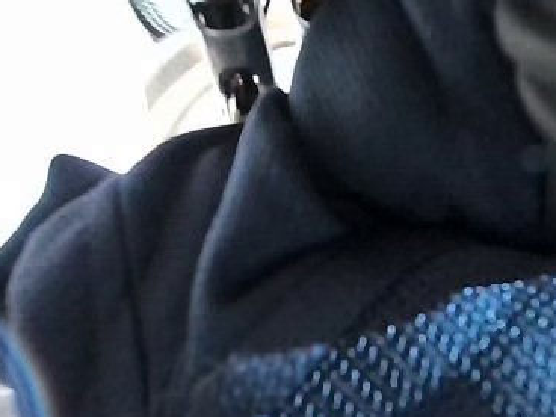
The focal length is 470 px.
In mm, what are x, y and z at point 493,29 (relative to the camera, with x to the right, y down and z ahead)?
(26, -21, 56)

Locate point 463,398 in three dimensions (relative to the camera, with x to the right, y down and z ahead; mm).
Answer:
(24, 25, 58)

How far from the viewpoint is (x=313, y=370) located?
0.063 metres

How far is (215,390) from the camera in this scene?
0.214ft

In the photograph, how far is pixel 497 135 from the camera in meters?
0.061

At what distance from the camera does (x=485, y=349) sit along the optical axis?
0.060 m

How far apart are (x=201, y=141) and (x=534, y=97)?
58 mm

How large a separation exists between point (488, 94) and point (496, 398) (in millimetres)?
39

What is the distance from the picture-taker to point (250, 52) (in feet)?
0.397

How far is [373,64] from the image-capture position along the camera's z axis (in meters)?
0.061

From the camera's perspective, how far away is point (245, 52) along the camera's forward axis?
0.397 feet

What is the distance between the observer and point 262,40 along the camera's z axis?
4.75 inches

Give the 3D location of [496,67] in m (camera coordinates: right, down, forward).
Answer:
(0.027, -0.018, 0.057)

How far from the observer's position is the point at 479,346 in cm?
6.0
